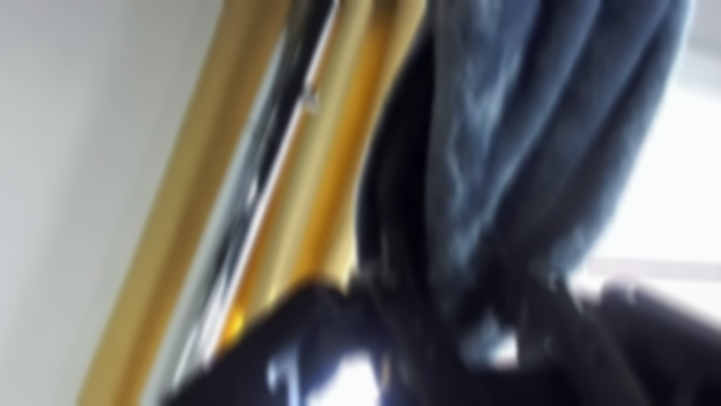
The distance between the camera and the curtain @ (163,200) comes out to 39.3 inches.
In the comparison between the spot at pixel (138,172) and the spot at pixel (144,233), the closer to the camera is the spot at pixel (144,233).
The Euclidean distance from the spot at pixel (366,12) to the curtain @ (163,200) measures 23.9 inches.
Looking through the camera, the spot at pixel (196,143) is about 40.5 inches away.
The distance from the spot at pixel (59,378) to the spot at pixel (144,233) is 19.1 inches.
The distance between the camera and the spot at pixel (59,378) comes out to 44.0 inches.
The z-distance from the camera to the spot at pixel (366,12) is 38.5 inches.
